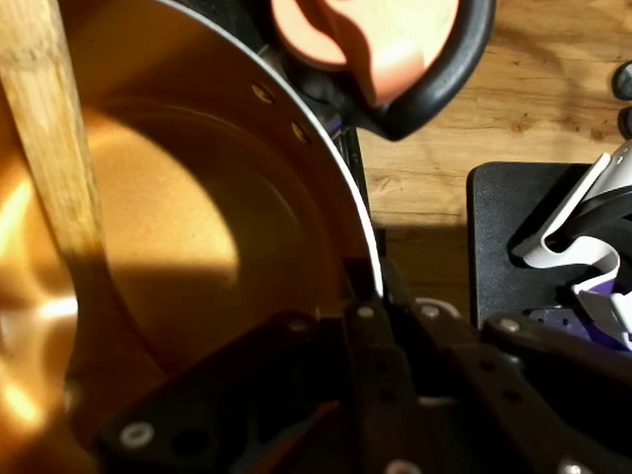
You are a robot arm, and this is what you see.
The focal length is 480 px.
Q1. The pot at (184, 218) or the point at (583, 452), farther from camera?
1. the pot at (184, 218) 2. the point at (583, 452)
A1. 1.

